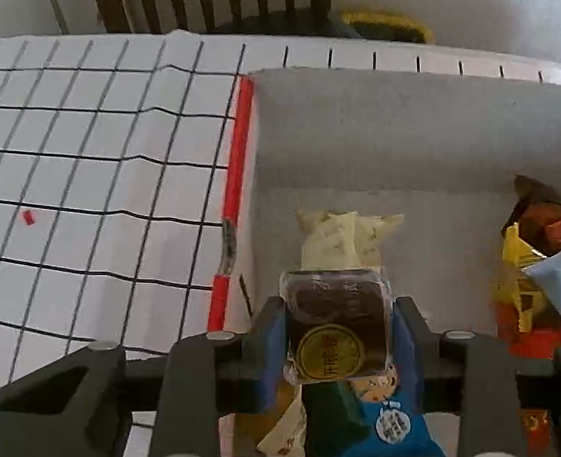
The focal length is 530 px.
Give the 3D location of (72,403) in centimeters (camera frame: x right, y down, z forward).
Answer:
(-3.3, 2.8, 7.8)

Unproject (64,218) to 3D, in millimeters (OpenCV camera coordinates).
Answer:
(-161, -5, 375)

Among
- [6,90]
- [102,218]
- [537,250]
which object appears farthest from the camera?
[6,90]

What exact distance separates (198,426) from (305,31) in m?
0.963

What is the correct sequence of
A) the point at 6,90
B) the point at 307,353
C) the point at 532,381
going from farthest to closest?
the point at 6,90 → the point at 307,353 → the point at 532,381

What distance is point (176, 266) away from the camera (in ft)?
1.164

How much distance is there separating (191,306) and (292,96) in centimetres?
14.6

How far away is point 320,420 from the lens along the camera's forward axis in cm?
26.7

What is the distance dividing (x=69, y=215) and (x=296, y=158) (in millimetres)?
174

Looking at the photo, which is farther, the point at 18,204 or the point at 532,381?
the point at 18,204

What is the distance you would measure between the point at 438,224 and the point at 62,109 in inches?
12.71

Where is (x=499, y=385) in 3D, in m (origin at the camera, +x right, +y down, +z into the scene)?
(0.035, 0.026, 0.080)

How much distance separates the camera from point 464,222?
358mm

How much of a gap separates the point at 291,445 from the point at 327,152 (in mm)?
182

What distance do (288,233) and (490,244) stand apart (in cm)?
14.0

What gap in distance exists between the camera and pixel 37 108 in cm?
43.0

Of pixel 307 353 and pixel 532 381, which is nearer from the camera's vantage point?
pixel 532 381

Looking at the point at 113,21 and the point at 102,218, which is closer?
the point at 102,218

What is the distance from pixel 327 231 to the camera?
30.9 centimetres

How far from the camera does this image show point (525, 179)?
347 millimetres

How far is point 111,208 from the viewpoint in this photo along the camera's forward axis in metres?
0.378

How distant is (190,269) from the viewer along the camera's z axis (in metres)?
0.353

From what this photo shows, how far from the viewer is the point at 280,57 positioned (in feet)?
1.461
